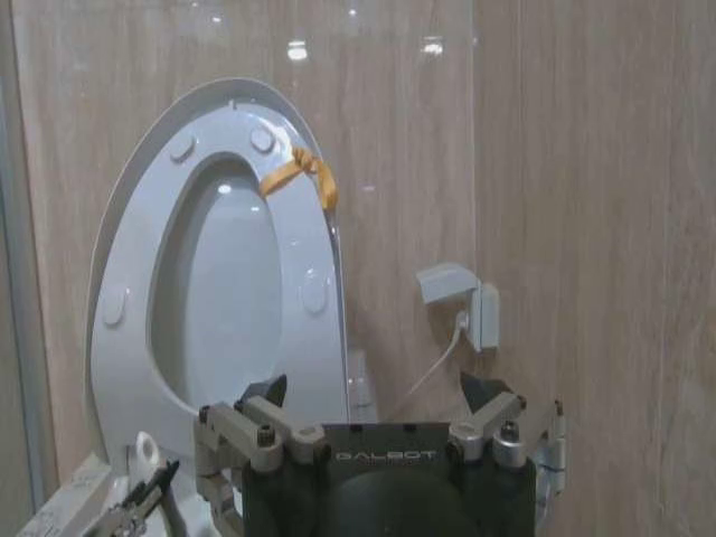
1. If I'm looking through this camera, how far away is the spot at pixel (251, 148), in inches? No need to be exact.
Estimated at 21 inches.
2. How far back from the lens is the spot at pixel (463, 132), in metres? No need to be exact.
Maybe 0.79 metres.
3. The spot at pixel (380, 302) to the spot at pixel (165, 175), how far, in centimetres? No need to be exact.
About 47 centimetres, straight-line.
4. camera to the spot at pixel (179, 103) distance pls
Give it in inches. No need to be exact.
The camera is 22 inches from the spot at pixel (179, 103).
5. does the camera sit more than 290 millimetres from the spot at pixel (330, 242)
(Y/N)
Y.
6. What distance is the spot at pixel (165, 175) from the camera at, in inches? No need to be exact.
Somewhere near 21 inches.
